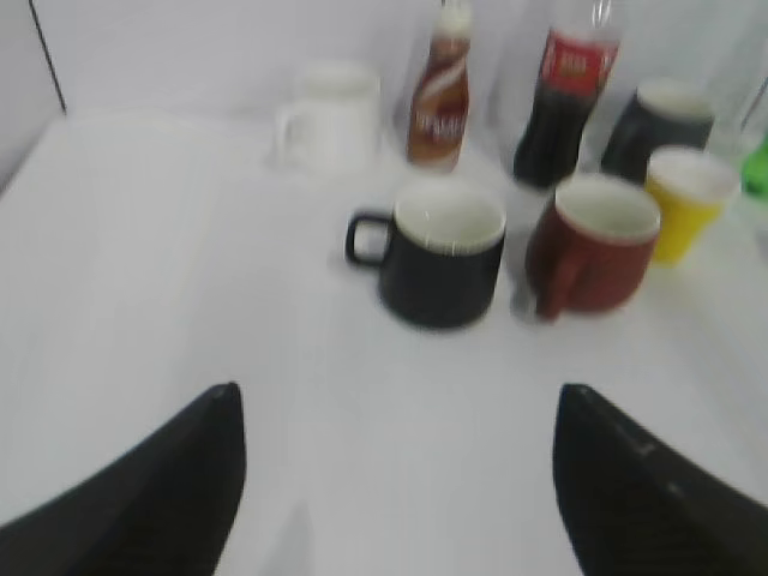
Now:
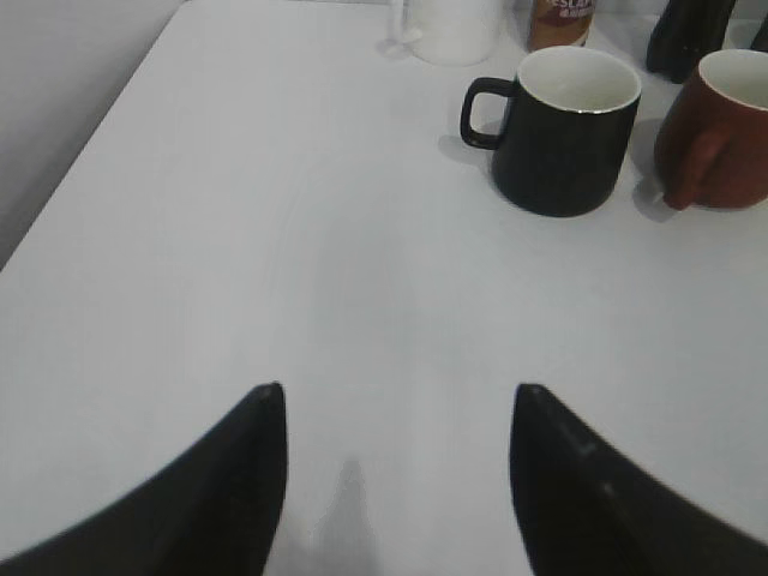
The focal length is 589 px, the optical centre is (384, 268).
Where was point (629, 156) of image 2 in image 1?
[503, 270]
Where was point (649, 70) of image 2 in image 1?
[517, 177]
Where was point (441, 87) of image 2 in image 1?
[328, 198]
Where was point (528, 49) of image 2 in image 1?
[408, 158]
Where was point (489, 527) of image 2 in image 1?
out of view
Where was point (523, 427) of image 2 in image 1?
on the gripper
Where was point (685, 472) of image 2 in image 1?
out of view
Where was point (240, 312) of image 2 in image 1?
hidden
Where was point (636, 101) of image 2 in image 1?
[502, 234]
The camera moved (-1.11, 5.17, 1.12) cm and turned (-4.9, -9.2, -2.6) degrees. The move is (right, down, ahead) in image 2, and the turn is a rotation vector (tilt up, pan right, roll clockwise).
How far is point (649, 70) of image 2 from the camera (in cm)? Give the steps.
Match in image 1: (517, 177)
Lens distortion: small
Corrected for the turn = (517, 177) rotated by (4.9, 9.2, 2.6) degrees = (630, 127)
Disparity in y = 127 - 70 = 57 px
Pixels from centre = 127 - 268 = -141 px
Depth = (focal length * move down - pixels from centre * move ahead) / disparity = (589 * 5.17 - (-141) * 1.12) / 57 = (3045.13 - (-157.92)) / 57 = 3203.05 / 57 = 56.2 cm
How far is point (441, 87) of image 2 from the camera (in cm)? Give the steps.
Match in image 1: (328, 198)
Lens distortion: small
Corrected for the turn = (328, 198) rotated by (4.9, 9.2, 2.6) degrees = (427, 146)
Disparity in y = 146 - 87 = 59 px
Pixels from centre = 146 - 268 = -122 px
Depth = (focal length * move down - pixels from centre * move ahead) / disparity = (589 * 5.17 - (-122) * 1.12) / 59 = (3045.13 - (-136.64)) / 59 = 3181.77 / 59 = 53.9 cm
